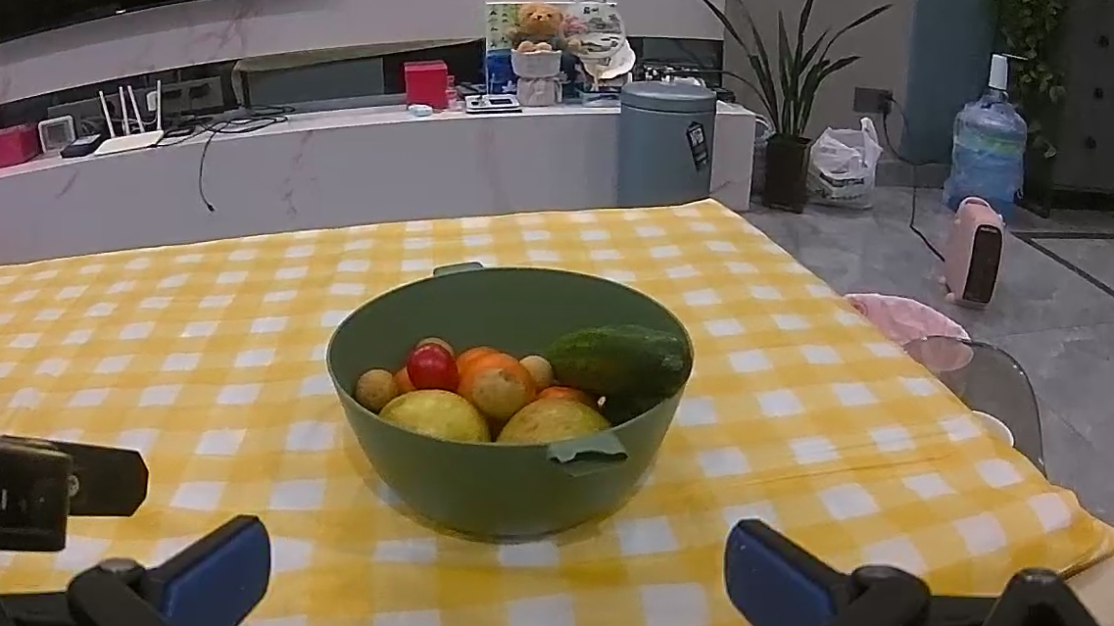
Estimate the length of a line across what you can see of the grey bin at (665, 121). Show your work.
Actual size ≈ 23.8 cm
Opposite edges: (618, 143), (711, 147)
Size in the image = √((711 - 618)² + (147 - 143)²) = 93 px
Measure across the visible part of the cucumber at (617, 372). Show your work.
Actual size ≈ 3.8 cm
Opposite edges: (617, 325), (617, 400)
Size in the image = 400 - 325 = 75 px
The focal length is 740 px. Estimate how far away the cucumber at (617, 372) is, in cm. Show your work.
Depth = focal length · actual size / size in the image = 740 · 3.8 / 75 = 37.5 cm
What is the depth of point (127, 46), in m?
1.841
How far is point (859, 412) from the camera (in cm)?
45.7
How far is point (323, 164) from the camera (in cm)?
187.1
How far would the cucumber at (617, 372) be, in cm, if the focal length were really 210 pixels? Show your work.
Depth = focal length · actual size / size in the image = 210 · 3.8 / 75 = 10.6 cm
